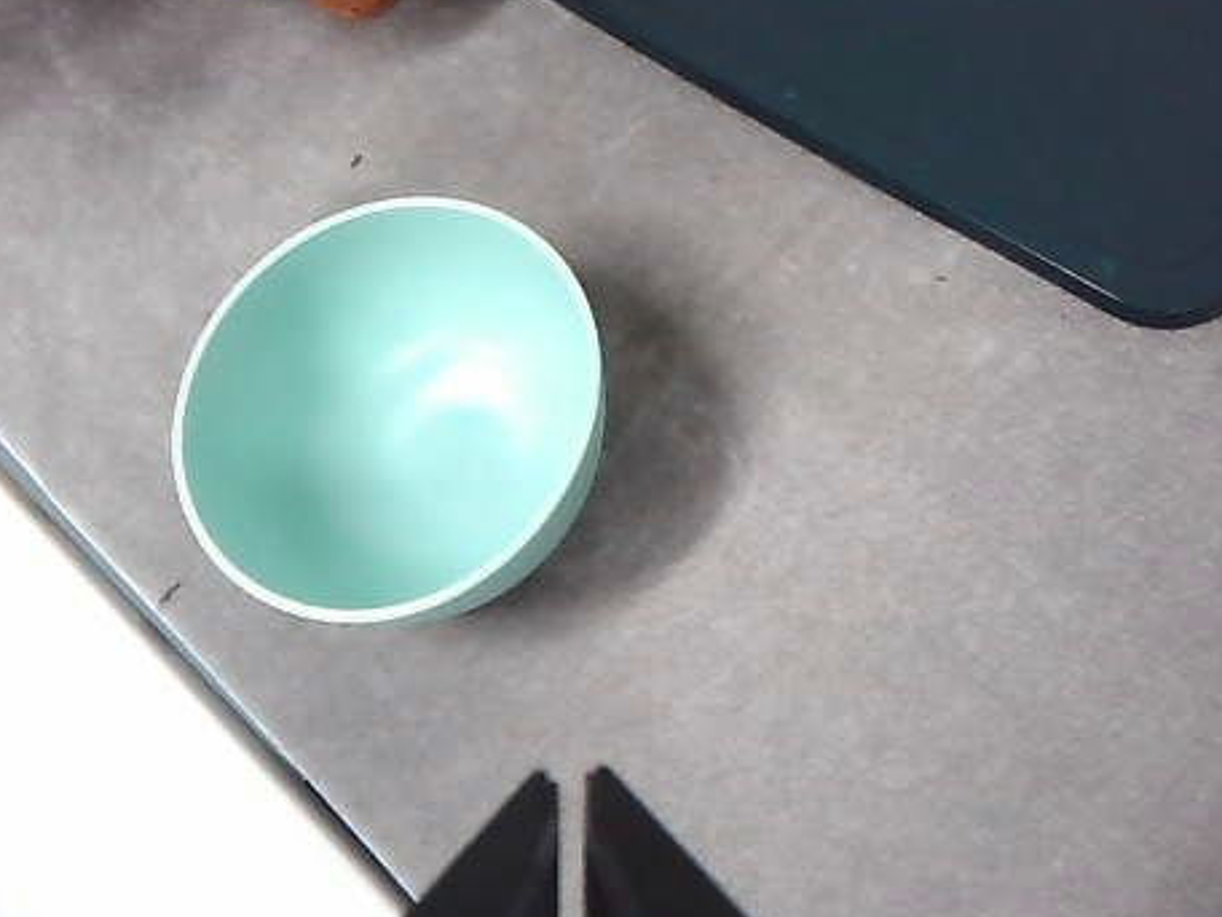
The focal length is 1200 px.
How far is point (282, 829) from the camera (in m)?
0.344
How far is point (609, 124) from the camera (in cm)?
39.3
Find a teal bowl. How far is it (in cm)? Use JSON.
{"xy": [392, 400], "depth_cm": 37.2}
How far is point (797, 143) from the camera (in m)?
0.373
